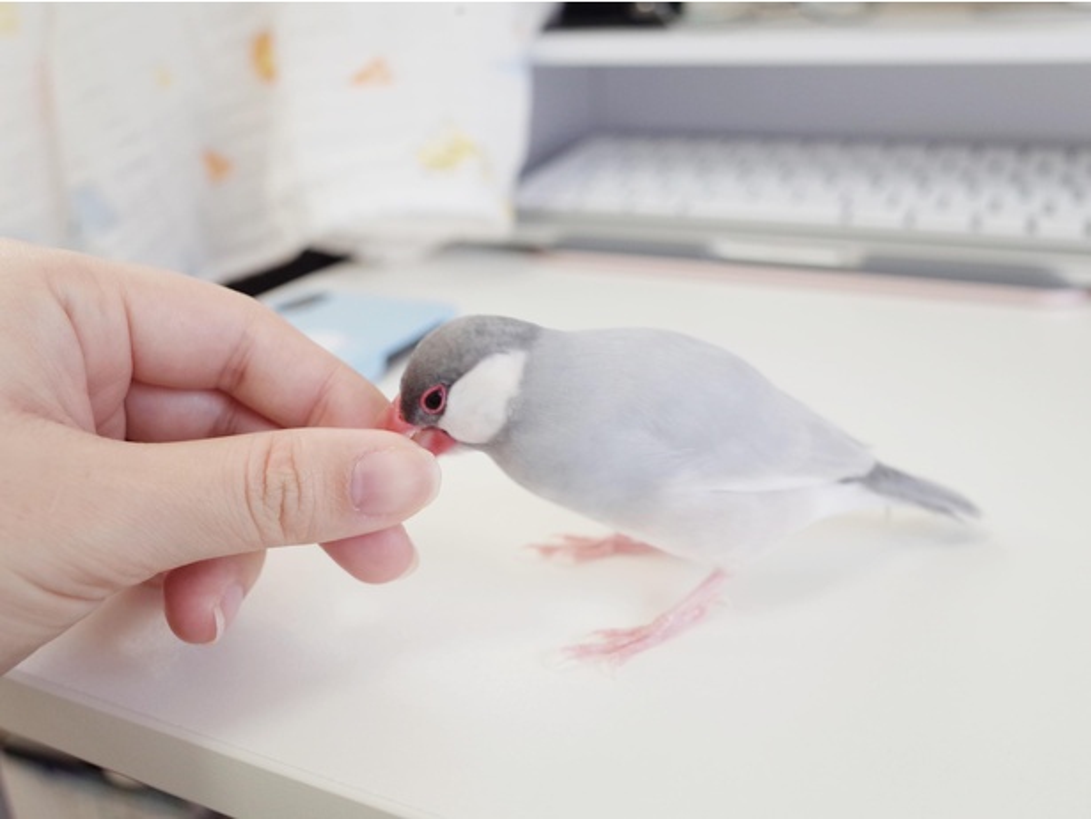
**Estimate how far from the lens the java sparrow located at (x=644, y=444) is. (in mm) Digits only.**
314

